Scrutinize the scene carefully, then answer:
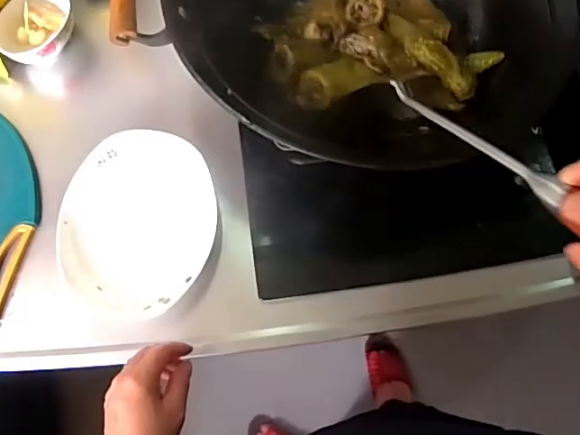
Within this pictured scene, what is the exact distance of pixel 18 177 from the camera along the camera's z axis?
2.073 feet

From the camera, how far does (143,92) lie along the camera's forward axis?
69.8cm

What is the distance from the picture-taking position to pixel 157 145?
609mm

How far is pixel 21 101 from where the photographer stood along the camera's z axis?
26.91 inches
